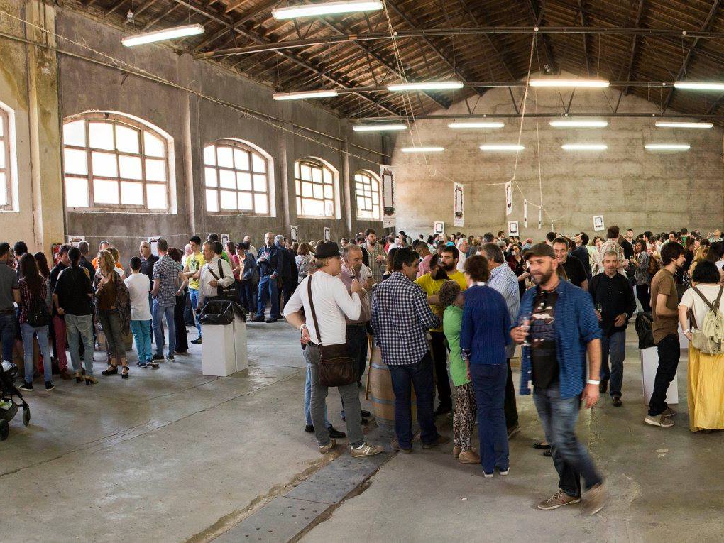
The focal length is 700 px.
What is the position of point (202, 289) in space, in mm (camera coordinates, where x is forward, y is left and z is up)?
(8656, 1835, -217)

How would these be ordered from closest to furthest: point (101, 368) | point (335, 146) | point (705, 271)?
point (705, 271) → point (101, 368) → point (335, 146)

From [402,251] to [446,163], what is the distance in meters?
19.0

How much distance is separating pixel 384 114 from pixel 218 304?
15660 millimetres

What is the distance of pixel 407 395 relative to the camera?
4.83m

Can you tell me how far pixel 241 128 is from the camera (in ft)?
52.6

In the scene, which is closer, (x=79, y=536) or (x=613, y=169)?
(x=79, y=536)

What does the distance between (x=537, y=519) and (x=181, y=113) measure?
12.0 metres

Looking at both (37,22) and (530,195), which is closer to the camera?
(37,22)

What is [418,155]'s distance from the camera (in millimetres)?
23978

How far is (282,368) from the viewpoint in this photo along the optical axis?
26.4 ft

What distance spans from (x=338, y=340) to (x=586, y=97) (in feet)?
65.4

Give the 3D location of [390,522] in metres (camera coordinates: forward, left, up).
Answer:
(3.78, -0.16, -1.34)

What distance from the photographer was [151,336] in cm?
892

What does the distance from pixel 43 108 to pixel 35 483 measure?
299 inches

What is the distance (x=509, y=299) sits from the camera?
5216 mm

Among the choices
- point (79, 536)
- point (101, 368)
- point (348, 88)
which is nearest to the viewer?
point (79, 536)

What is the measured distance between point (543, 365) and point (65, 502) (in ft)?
9.28

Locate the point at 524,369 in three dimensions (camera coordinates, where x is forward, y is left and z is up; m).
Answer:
(3.81, -0.90, -0.54)

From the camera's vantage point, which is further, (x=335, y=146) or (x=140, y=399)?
(x=335, y=146)

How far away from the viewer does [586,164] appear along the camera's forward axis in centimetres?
2245

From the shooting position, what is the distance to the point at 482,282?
4323 mm

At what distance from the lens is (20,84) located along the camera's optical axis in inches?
415
